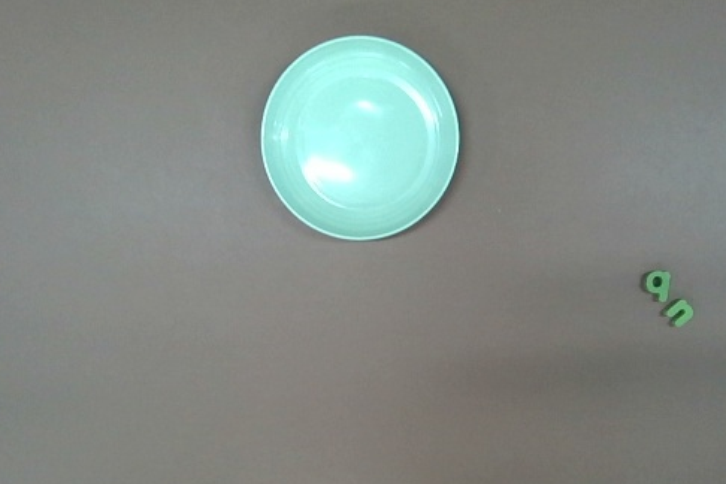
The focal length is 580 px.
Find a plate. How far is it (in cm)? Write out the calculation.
Location: (360, 120)
Opposite edges: (360, 36), (360, 239)
Apparent size = 239 - 36 = 203 px
Physical size ≈ 20.0 cm
Depth = focal length * physical size / apparent size = 580 * 20.0 / 203 = 57.1 cm
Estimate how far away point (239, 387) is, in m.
0.65
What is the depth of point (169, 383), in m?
0.65
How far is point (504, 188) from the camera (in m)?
0.61
